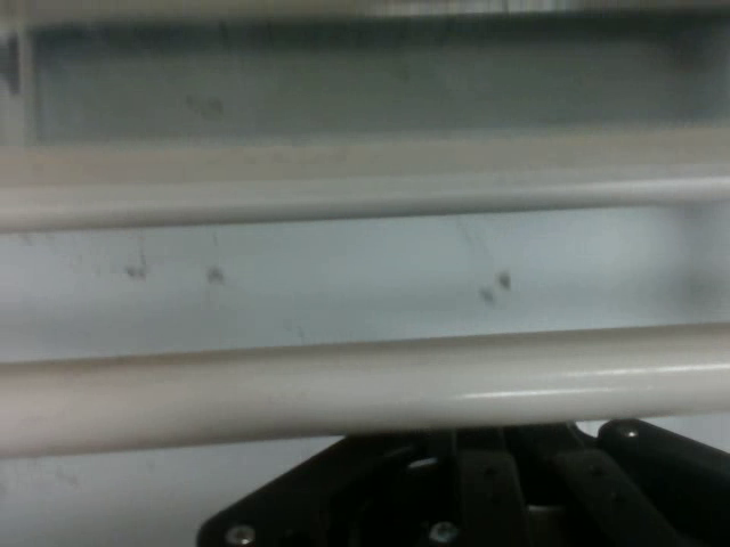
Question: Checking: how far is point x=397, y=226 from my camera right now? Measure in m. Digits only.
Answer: 0.330

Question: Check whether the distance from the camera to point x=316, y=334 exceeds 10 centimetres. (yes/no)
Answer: yes

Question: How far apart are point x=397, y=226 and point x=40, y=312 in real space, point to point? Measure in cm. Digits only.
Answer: 16.4

